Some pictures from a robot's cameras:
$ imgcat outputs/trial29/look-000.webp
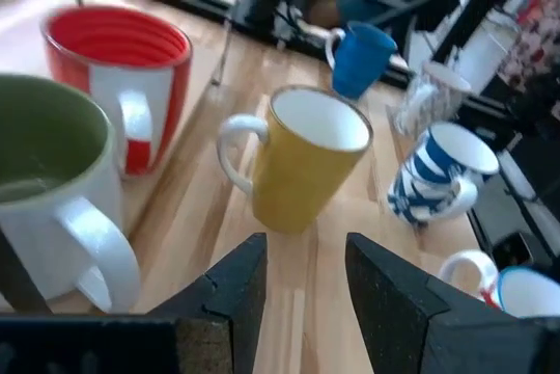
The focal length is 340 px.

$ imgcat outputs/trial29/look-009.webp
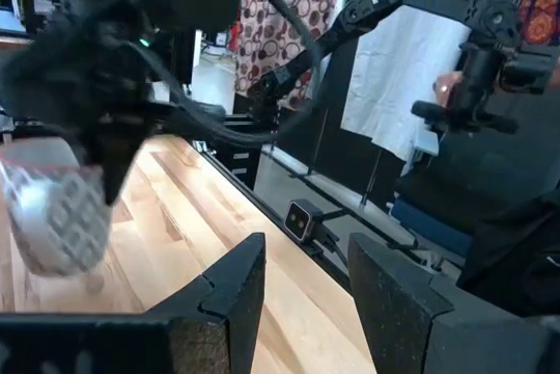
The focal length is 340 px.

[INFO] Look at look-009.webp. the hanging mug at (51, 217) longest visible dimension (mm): 115
